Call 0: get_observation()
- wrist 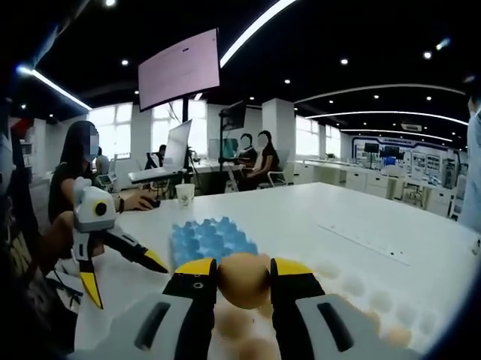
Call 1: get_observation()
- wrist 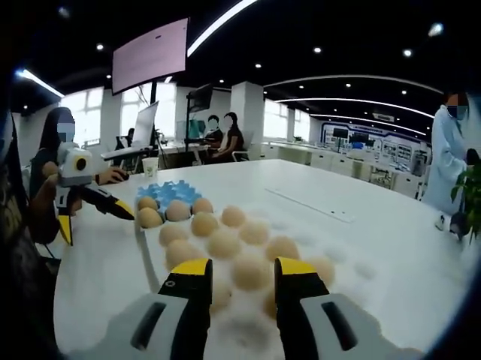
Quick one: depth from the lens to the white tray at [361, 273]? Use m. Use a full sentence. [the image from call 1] The white tray at [361, 273] lies at roughly 0.132 metres from the camera.
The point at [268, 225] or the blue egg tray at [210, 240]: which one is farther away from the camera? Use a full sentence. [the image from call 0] Comparing the blue egg tray at [210, 240] and the point at [268, 225], the more distant object is the point at [268, 225].
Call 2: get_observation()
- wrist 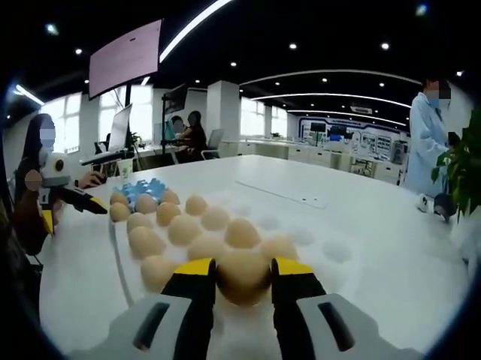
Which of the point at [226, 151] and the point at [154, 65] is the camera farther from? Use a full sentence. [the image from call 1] Seen from the camera, of the point at [226, 151] and the point at [154, 65] the further one is the point at [226, 151].
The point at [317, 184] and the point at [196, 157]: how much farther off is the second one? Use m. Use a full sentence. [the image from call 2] The point at [196, 157] is farther from the camera than the point at [317, 184] by 1.873 metres.
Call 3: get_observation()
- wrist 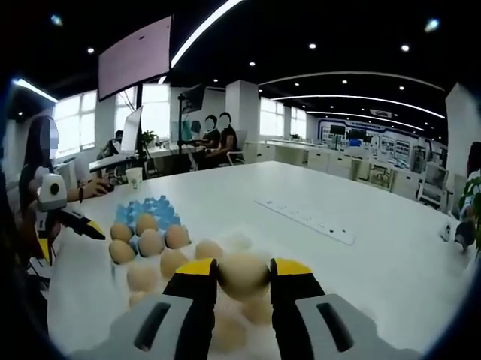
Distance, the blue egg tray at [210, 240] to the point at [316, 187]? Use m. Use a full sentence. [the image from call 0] The distance from the blue egg tray at [210, 240] to the point at [316, 187] is 0.858 metres.
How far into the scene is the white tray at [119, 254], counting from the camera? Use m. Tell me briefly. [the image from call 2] The depth of the white tray at [119, 254] is 0.131 metres.
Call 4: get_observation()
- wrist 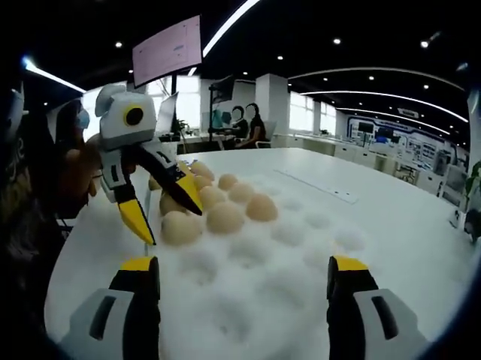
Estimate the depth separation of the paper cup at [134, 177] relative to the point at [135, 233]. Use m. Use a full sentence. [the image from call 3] Subtracting the depth of the point at [135, 233] from that of the paper cup at [134, 177] gives 0.259 metres.
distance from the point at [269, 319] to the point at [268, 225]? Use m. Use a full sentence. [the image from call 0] The segment joining the point at [269, 319] and the point at [268, 225] has a length of 0.315 metres.
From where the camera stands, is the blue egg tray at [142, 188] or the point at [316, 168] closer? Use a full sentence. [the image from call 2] In the depth comparison of the blue egg tray at [142, 188] and the point at [316, 168], the closer one is the blue egg tray at [142, 188].
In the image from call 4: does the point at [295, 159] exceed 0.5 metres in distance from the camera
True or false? True
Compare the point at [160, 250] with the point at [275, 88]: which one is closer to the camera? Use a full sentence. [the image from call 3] Measured from the camera, the closer of the point at [160, 250] and the point at [275, 88] is the point at [160, 250].
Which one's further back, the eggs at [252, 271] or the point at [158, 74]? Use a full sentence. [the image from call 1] When the eggs at [252, 271] and the point at [158, 74] are compared by camera distance, the farther is the point at [158, 74].
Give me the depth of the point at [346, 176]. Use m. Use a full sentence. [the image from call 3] Looking through the camera, the point at [346, 176] is about 2.102 metres away.
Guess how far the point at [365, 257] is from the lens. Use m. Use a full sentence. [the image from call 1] From where the picture was taken, the point at [365, 257] is about 0.160 metres away.
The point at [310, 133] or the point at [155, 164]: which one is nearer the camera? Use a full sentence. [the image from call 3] Between the point at [310, 133] and the point at [155, 164], the one closer to the camera is the point at [155, 164].
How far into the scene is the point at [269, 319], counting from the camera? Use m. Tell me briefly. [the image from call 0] The depth of the point at [269, 319] is 0.123 metres.
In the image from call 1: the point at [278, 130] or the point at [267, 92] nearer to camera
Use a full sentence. Of the point at [278, 130] and the point at [267, 92], the shallower in depth is the point at [267, 92].
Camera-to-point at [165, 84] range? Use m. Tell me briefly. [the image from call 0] The point at [165, 84] sits 0.681 metres from the camera.
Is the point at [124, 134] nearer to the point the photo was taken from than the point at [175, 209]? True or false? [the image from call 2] False
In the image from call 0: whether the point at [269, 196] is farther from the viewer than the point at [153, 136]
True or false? False
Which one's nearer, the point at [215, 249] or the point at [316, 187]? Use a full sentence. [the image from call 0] Between the point at [215, 249] and the point at [316, 187], the one that comes first in depth is the point at [215, 249].
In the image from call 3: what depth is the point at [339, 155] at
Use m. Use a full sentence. The z-distance from the camera to the point at [339, 155] is 2.142 metres.
